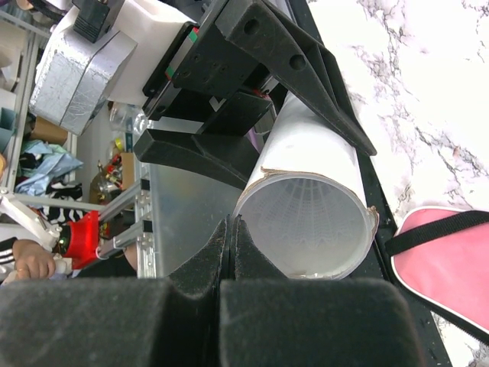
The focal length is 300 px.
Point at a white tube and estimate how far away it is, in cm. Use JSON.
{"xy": [301, 206], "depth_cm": 15.6}
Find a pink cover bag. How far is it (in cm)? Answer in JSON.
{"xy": [438, 248], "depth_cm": 31.0}
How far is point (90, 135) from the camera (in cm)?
230.3
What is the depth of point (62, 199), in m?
1.76
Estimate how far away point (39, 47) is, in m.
2.07
